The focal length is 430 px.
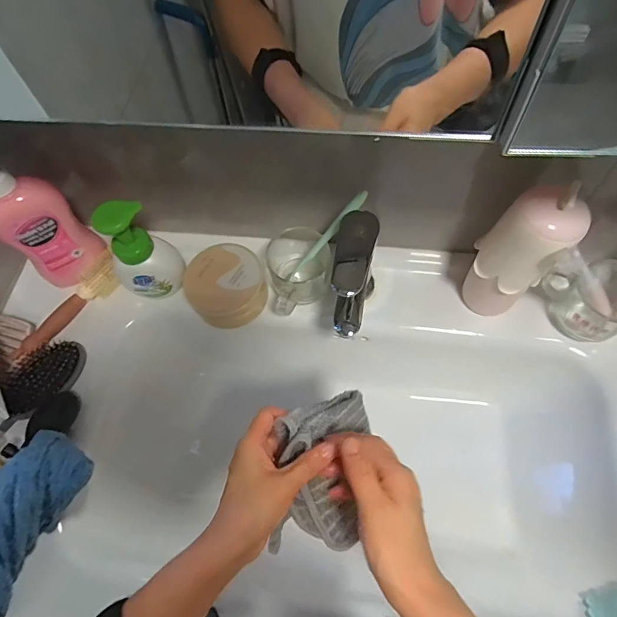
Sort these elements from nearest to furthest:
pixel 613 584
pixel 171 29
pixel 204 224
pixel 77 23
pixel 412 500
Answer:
1. pixel 412 500
2. pixel 613 584
3. pixel 204 224
4. pixel 77 23
5. pixel 171 29

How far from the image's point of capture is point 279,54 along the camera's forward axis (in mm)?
549

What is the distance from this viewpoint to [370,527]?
0.959ft

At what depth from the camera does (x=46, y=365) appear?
54.2cm

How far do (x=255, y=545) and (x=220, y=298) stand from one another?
0.314 m

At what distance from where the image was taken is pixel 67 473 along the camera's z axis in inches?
18.56

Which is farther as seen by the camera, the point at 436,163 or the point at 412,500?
the point at 436,163

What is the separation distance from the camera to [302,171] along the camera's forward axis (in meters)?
0.613

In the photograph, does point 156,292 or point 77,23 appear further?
point 77,23

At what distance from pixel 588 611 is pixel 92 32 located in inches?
49.17

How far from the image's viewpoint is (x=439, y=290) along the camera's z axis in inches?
23.47

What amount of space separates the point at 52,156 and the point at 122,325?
1.051 ft

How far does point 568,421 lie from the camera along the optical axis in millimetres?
535

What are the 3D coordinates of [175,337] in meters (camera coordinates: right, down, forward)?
(-0.192, 0.041, 0.619)

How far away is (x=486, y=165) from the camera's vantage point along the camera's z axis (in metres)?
0.539

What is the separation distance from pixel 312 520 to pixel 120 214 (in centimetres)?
37.3

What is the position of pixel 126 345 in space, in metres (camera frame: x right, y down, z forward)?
(-0.254, 0.052, 0.598)

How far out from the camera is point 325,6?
53.4cm

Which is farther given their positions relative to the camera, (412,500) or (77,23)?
(77,23)

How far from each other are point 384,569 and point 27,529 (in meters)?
0.391

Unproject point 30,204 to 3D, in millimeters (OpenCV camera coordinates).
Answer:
(-330, -123, 508)

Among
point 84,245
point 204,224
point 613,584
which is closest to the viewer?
point 613,584

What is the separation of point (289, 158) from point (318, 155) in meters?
0.043
